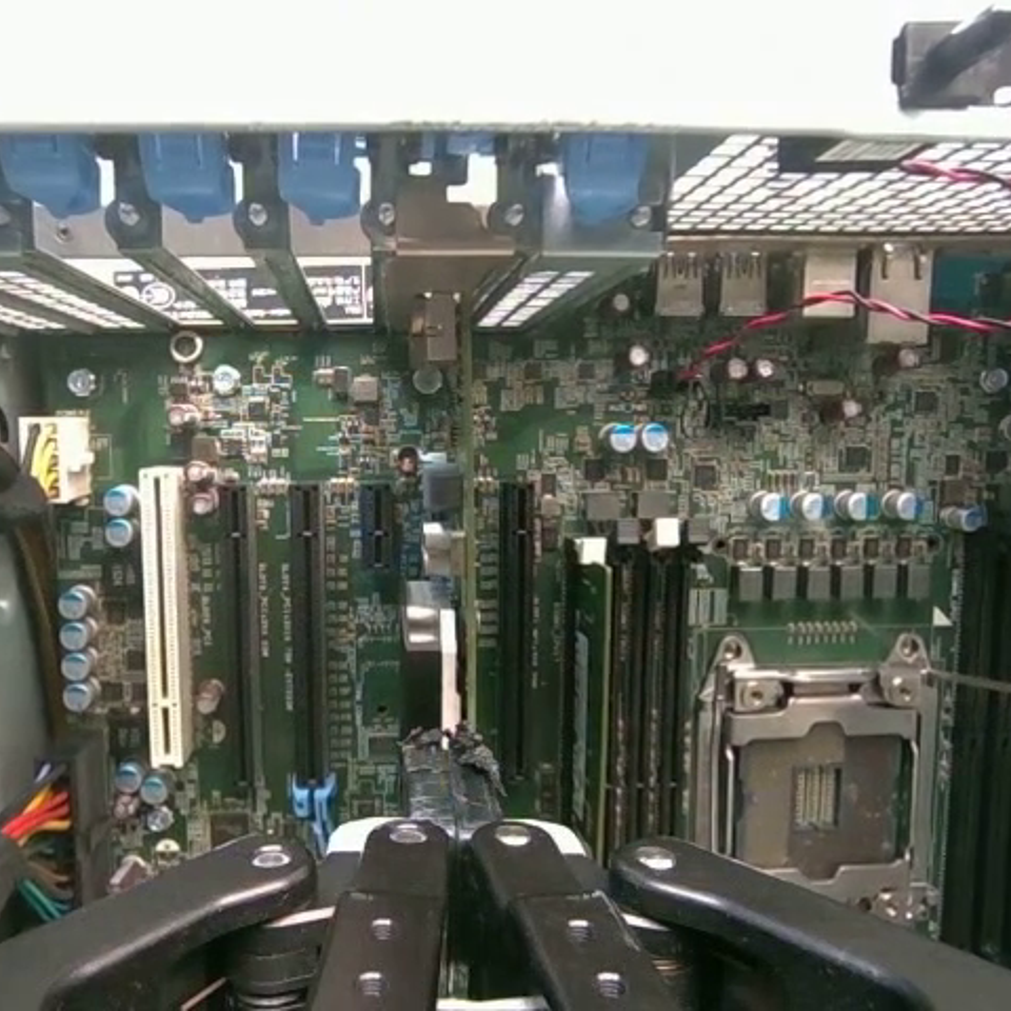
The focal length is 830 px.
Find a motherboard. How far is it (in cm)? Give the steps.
Position in the image: (639, 559)
Edges: (60, 543), (959, 618)
Apparent size = √((959 - 60)² + (618 - 543)²) = 902 px
Real size ≈ 27.4 cm
Depth = focal length × real size / apparent size = 830 × 27.4 / 902 = 25.2 cm
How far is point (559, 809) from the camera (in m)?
0.254
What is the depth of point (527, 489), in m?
0.240
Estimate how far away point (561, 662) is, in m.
0.249
